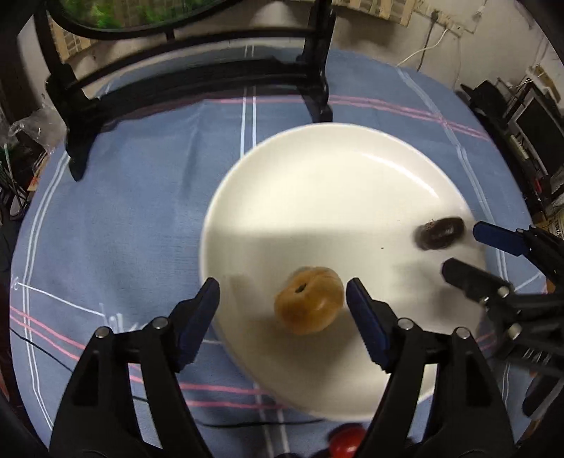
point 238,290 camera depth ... 5.5 in
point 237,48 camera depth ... 12.5 in
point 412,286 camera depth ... 6.2 in
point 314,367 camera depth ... 4.8 in
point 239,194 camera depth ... 6.4 in
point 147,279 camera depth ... 5.8 in
